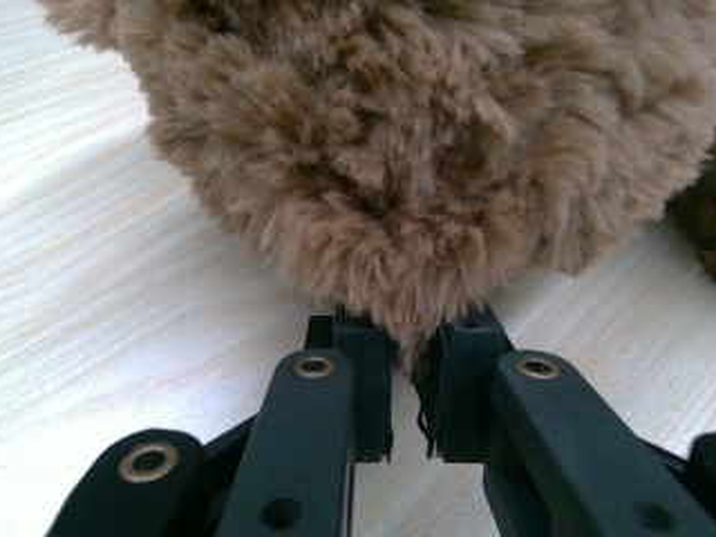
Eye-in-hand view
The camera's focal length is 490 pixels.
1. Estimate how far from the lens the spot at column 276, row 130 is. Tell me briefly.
Roughly 3.0 inches.
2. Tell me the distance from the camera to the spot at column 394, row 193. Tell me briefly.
Depth: 3.0 inches.
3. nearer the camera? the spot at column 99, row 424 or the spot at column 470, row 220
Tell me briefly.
The closer one is the spot at column 470, row 220.
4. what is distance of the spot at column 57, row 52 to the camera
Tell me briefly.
Depth: 9.5 inches.
